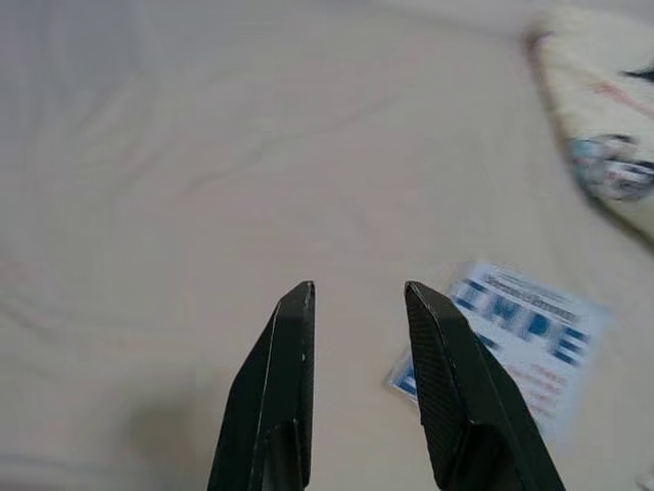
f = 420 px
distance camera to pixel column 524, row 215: 22 in.
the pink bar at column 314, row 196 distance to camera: Pink bar not visible.
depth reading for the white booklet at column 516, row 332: 17 in.
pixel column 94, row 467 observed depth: 13 in.
